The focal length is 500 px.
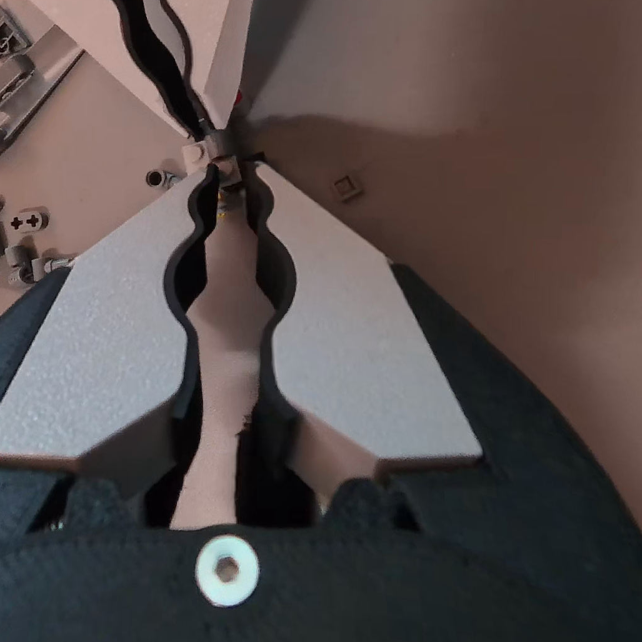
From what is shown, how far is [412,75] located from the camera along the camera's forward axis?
15.0cm

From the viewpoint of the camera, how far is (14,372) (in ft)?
0.230

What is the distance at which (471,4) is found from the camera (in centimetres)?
14.5

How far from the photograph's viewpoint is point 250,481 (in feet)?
0.581

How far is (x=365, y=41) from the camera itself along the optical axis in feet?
0.491

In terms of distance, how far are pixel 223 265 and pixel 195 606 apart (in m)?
0.126

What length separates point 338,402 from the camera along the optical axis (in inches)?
2.95

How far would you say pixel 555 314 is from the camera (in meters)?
0.157

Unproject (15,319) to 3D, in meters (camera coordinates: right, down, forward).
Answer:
(-0.050, 0.000, 0.077)

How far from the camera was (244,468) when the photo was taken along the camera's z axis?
0.580ft

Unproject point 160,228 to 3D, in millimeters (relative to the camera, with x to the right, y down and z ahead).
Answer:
(-34, -19, 99)
